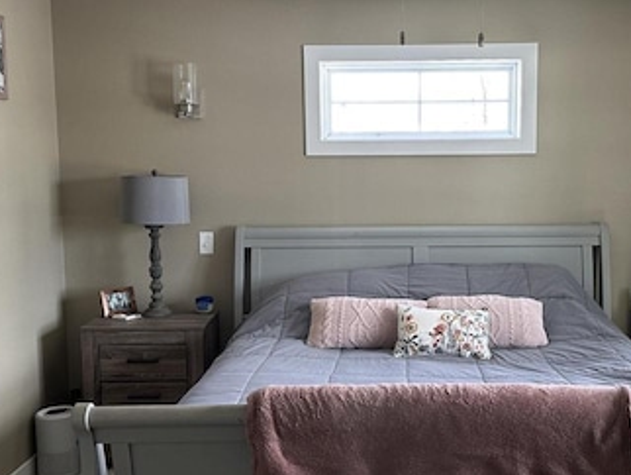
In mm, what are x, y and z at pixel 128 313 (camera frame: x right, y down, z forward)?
(-1004, 408, 4643)

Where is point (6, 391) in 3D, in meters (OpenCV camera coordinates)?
(-1.46, 0.73, 4.13)

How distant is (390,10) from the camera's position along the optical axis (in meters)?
4.59

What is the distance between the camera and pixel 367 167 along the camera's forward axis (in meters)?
4.66

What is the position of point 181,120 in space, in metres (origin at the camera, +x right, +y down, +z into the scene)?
(-0.73, -0.64, 4.72)

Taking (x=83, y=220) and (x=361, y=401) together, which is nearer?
(x=361, y=401)

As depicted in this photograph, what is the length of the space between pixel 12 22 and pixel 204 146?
1.12 meters

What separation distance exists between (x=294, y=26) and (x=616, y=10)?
174 centimetres

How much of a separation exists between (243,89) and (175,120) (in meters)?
0.42

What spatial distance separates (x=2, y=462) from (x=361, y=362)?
178 centimetres

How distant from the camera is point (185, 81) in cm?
459

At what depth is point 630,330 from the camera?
4.50m

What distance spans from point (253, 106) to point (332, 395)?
2.71 m

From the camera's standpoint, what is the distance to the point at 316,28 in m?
4.62

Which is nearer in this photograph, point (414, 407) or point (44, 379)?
point (414, 407)

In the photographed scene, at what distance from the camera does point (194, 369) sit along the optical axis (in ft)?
14.1

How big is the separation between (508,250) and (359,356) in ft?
4.07

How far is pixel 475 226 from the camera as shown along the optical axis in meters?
4.58

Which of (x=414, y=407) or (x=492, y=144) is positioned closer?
(x=414, y=407)

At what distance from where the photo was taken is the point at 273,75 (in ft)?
15.3

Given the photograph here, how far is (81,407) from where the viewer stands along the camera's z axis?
2328 mm
